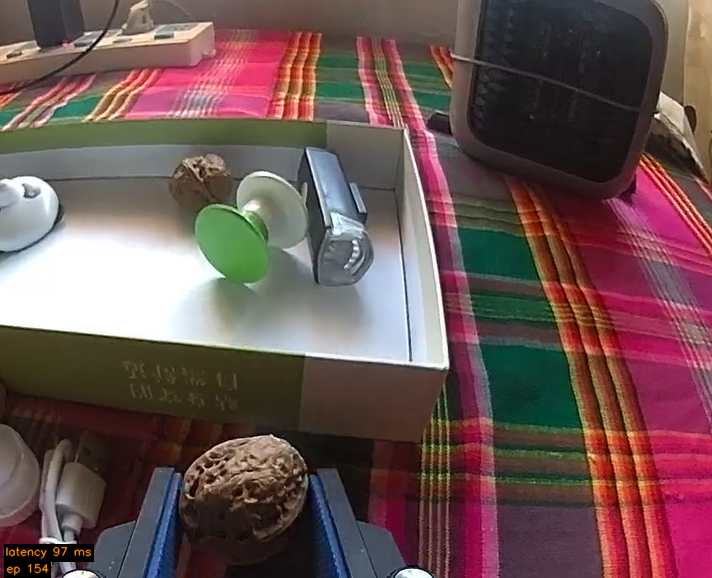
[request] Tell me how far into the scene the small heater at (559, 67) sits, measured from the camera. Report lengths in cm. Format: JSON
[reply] {"value_cm": 24.2}
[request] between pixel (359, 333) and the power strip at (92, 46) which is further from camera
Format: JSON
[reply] {"value": "power strip at (92, 46)"}
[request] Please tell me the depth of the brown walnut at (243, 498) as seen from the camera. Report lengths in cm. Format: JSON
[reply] {"value_cm": 9.8}
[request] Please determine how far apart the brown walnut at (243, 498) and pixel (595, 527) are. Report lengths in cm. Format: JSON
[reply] {"value_cm": 11.3}
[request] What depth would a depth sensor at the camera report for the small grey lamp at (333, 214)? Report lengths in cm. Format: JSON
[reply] {"value_cm": 18.9}
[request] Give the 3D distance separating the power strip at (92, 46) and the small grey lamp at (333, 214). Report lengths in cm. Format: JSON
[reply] {"value_cm": 35.3}
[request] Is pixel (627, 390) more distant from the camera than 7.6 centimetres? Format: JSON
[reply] {"value": true}
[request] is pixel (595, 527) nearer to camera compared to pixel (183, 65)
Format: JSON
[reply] {"value": true}
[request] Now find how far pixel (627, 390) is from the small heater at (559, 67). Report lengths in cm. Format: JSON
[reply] {"value_cm": 16.3}
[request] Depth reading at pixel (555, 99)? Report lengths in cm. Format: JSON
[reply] {"value_cm": 25.2}
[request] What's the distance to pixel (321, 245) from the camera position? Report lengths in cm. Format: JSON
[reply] {"value_cm": 18.5}
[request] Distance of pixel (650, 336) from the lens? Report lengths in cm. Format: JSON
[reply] {"value_cm": 20.7}
